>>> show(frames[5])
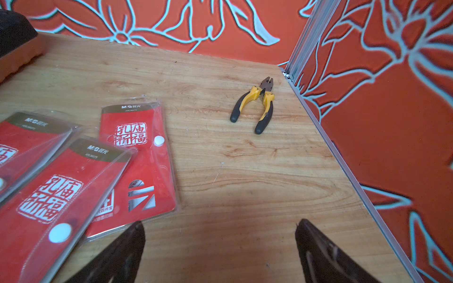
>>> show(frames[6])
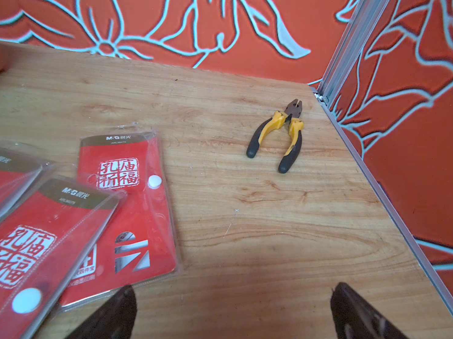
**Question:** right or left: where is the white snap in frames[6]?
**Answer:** left

